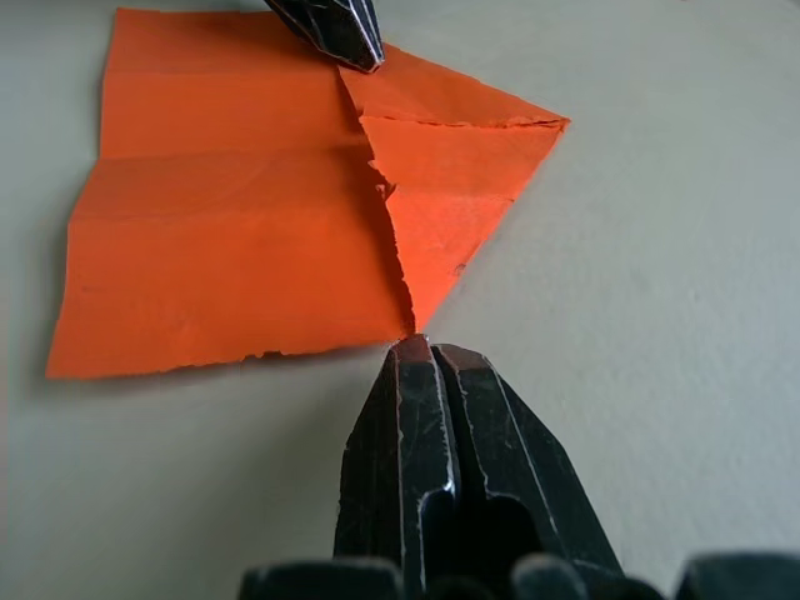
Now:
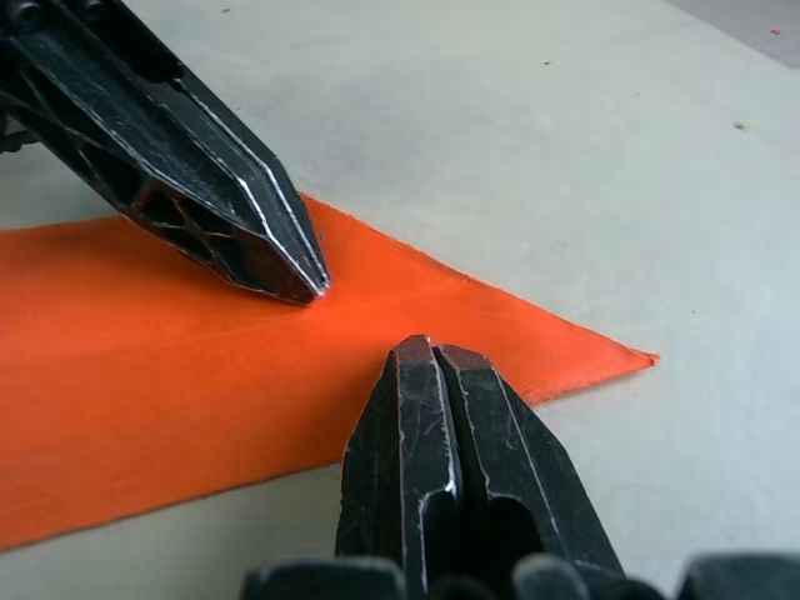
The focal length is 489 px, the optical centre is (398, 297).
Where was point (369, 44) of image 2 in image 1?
out of view
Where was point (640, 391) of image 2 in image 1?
[592, 161]
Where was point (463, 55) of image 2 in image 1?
out of view
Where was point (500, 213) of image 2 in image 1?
[507, 50]
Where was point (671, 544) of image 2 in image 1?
[594, 238]
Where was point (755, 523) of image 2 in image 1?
[657, 238]
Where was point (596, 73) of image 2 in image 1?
out of view
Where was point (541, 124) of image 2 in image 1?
out of view
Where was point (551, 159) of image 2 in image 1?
[555, 20]
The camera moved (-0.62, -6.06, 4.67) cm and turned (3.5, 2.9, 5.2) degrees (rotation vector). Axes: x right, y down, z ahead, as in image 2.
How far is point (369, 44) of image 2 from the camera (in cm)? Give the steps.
Same point in image 1: out of view, so can't triangulate
Estimated depth ≈ 19.1 cm
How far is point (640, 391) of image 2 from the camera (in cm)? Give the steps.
Same point in image 1: (592, 161)
Lens distortion: small
With the camera's turn undone = (592, 161) rotated by (-3.5, -2.9, -5.2) degrees = (550, 179)
Parallax in y = 179 - 391 = -212 px
Pixels from centre = 179 - 297 = -118 px
Depth = (focal length · move down - pixels from centre · move ahead) / parallax = (489 · (-6.06) - (-118) · 4.67) / (-212) = (-2963.34 - (-551.06)) / (-212) = -2412.28 / (-212) = 11.4 cm
